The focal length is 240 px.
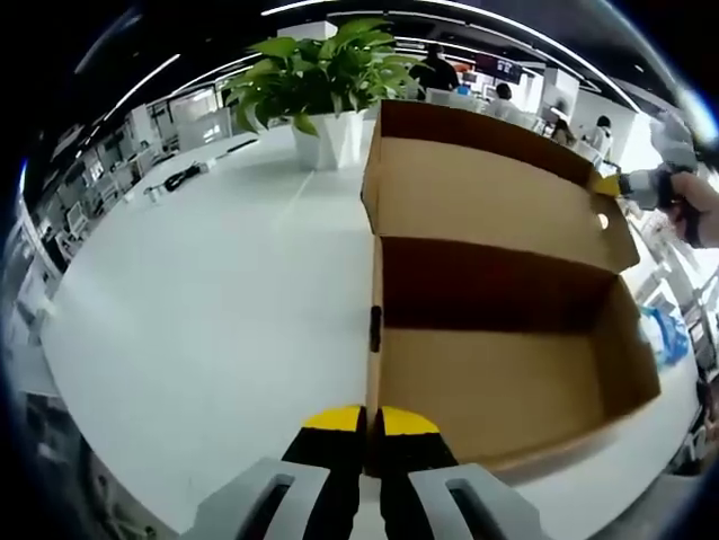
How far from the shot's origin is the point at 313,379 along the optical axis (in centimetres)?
18.9

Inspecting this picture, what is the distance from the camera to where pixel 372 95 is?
0.382m

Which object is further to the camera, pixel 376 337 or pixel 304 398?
pixel 304 398

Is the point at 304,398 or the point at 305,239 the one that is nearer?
the point at 304,398

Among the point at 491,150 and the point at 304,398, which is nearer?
the point at 304,398

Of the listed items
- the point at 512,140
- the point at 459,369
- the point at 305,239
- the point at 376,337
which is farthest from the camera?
the point at 305,239

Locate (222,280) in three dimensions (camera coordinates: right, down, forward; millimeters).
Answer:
(-177, 9, 270)

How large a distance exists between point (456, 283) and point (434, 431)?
0.445ft

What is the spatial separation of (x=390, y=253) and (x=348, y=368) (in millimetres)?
106

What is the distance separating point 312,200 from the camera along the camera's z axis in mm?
387

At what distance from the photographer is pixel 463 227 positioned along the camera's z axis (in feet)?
0.560

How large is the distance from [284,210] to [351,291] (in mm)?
202

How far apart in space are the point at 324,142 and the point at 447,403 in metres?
0.472

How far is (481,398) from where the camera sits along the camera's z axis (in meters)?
0.153

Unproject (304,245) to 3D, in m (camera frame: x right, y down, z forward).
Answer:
(-0.072, -0.033, 0.308)

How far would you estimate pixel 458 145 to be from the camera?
0.223 m

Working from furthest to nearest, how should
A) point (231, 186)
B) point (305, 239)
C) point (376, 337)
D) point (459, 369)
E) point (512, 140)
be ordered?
point (231, 186)
point (305, 239)
point (512, 140)
point (459, 369)
point (376, 337)

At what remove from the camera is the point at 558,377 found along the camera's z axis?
0.505 feet

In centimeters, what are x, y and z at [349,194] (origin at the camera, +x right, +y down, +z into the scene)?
(-1.7, -13.0, 39.4)

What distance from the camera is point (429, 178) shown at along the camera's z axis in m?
0.197

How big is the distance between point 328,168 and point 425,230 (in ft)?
1.240

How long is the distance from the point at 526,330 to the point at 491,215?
12.2 cm

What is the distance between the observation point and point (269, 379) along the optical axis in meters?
0.188
